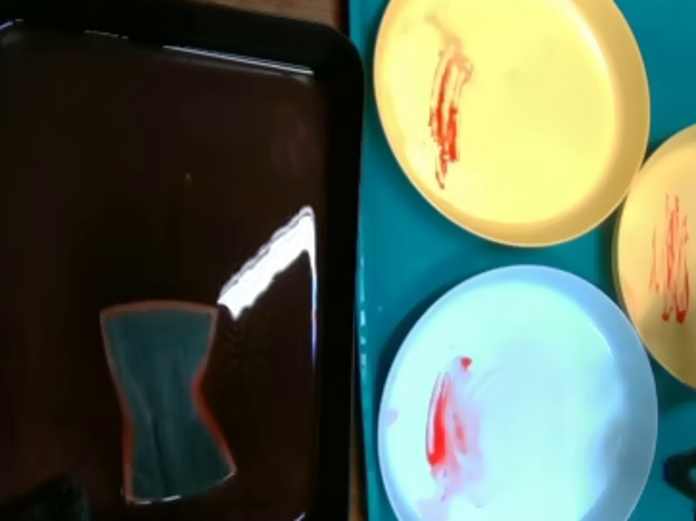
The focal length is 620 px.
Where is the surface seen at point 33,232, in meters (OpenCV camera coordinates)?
(-0.150, -0.013, 0.309)

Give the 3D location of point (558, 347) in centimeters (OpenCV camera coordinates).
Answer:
(13.3, 5.5, 38.0)

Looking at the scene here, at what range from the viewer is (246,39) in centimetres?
32.5

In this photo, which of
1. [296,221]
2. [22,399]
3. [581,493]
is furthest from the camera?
[581,493]

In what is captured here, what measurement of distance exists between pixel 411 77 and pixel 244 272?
147 millimetres

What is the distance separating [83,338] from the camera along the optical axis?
1.023 feet

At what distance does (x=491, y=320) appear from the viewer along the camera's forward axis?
369 mm

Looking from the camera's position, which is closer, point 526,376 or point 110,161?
point 110,161

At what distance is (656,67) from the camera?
42.0cm

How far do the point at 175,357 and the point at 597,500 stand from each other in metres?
0.274

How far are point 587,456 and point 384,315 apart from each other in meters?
0.164

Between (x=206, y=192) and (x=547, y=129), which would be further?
(x=547, y=129)

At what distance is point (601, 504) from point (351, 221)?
24.2 centimetres

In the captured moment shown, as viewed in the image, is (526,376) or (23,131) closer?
(23,131)

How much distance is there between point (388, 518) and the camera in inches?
13.56

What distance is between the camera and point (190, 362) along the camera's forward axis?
0.314m

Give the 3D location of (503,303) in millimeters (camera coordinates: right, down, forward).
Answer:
(94, 26, 370)

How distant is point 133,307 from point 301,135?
0.417ft

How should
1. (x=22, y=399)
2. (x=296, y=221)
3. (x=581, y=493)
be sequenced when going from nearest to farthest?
1. (x=22, y=399)
2. (x=296, y=221)
3. (x=581, y=493)

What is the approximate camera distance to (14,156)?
12.18 inches

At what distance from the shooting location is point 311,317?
34.4 cm

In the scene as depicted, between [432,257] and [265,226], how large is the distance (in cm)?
9.9

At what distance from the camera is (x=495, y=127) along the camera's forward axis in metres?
0.380
